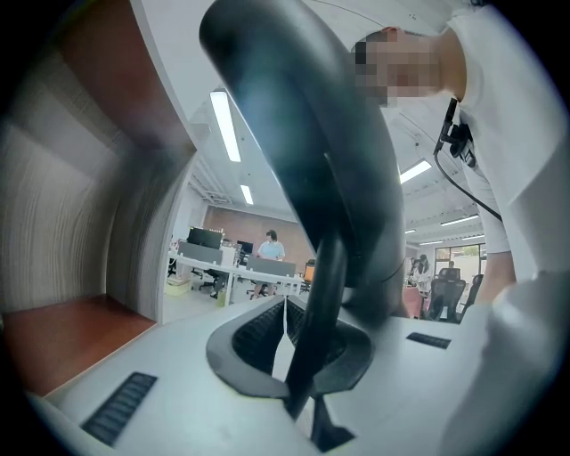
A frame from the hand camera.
> Find the depth of point <227, 193>. [m]
4.13 m
> For point <223, 249> and point <250, 221>, whose distance to the camera is larger?
Point <250, 221>
> how far is point <227, 193> from point <205, 158> in real life
[m]
1.58 m
> In this picture, how far from the camera is point <259, 285> (m)?
2.74 m
